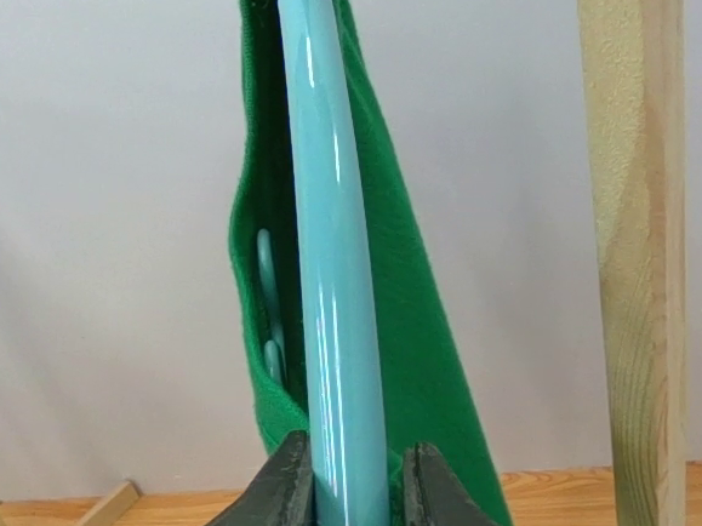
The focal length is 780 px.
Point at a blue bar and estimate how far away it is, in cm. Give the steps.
Location: (327, 190)
Opposite edges: (301, 278), (370, 273)
Span in the image = √((370 - 301)² + (278 - 273)²) = 69 px
Physical span ≈ 1.1 cm
Depth = focal length · physical span / span in the image = 780 · 1.1 / 69 = 12.4 cm
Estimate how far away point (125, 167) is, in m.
0.61
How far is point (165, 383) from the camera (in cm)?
73.4
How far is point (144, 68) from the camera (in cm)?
55.9
